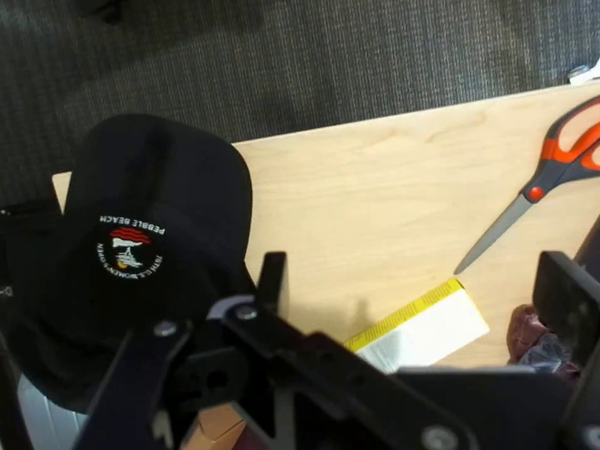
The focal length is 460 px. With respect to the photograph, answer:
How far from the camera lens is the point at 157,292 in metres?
0.39

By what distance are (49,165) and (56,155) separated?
0.111 feet

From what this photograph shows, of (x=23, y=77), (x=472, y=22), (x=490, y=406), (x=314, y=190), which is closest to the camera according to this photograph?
(x=490, y=406)

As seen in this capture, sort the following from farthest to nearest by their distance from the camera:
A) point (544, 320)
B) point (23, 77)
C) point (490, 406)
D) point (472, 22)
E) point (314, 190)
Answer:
point (23, 77) → point (472, 22) → point (314, 190) → point (544, 320) → point (490, 406)

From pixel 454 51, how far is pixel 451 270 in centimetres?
84.2

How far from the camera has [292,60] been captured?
3.707 feet

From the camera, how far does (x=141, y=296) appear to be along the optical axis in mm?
396

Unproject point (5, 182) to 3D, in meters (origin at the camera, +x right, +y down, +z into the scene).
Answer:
(-0.755, -0.110, 1.233)

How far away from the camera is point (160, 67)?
1.15 m

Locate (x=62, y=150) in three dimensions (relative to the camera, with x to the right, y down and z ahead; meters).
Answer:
(-0.602, -0.190, 1.209)

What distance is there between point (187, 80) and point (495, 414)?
1184 millimetres

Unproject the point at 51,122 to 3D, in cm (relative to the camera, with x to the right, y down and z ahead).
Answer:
(-62.1, -25.8, 119.5)

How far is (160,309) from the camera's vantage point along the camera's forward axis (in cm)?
39.7

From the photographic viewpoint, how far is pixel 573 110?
0.39 metres

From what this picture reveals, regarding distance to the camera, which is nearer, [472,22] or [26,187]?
[472,22]

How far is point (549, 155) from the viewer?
39.8 cm

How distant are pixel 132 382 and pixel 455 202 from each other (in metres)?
0.38

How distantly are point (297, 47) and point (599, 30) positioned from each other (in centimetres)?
72.9

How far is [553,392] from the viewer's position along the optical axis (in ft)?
0.29

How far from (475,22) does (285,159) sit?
896 millimetres

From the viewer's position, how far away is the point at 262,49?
1.13 metres

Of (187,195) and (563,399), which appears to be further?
(187,195)

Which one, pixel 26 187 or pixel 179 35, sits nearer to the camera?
pixel 179 35
